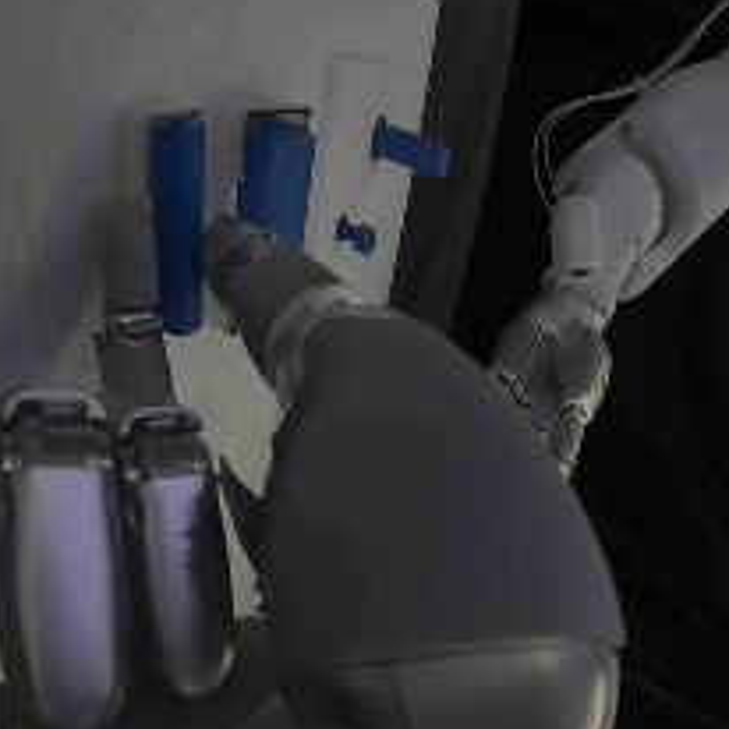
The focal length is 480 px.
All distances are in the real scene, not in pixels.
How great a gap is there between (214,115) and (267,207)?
0.108 feet

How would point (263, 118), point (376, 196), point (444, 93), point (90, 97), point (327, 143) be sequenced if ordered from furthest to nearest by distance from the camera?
1. point (444, 93)
2. point (376, 196)
3. point (327, 143)
4. point (263, 118)
5. point (90, 97)

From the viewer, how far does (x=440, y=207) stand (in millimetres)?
473

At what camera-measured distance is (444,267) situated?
1.852 ft

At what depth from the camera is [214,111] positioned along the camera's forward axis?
15.1 cm

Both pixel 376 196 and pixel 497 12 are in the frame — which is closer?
pixel 376 196

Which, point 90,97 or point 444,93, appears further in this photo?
point 444,93

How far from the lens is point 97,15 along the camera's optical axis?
9.9cm

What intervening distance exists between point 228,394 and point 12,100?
0.485ft

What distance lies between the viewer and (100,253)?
0.13 metres

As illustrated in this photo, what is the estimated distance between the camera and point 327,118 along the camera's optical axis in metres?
0.22

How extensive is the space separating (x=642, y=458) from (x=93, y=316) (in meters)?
1.04

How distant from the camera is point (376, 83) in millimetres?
254

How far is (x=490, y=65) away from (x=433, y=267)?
213 millimetres

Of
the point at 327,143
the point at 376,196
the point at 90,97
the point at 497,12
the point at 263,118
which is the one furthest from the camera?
the point at 497,12

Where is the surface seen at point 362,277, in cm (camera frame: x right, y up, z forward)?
(-0.1, 4.7, 32.4)

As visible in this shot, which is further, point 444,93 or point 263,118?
point 444,93

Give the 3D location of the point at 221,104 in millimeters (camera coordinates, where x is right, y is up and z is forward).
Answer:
(-48, 74, 153)

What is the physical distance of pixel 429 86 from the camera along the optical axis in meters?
0.35

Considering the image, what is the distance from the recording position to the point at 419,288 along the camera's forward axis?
480mm

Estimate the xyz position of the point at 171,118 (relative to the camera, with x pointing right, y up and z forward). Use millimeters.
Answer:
(-53, 58, 122)

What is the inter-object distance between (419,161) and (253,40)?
0.12 m

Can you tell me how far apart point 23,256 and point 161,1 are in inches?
2.90
